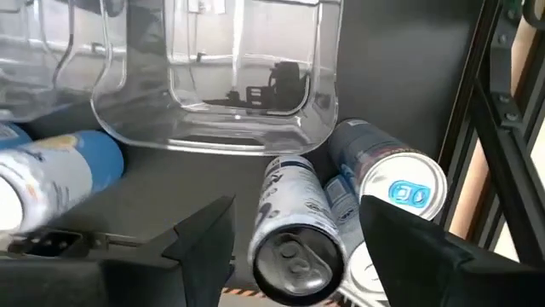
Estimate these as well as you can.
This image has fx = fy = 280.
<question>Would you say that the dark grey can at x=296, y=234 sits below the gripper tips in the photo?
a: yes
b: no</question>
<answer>a</answer>
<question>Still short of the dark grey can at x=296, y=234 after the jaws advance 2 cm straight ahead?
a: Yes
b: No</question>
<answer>a</answer>
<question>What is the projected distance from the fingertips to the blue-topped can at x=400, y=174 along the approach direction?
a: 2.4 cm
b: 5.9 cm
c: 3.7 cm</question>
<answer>b</answer>
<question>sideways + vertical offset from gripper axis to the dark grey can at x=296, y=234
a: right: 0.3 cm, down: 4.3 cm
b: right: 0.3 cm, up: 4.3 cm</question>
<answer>a</answer>
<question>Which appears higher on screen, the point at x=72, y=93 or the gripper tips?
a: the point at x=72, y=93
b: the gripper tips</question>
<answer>a</answer>
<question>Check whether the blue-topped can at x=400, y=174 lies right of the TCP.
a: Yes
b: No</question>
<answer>a</answer>
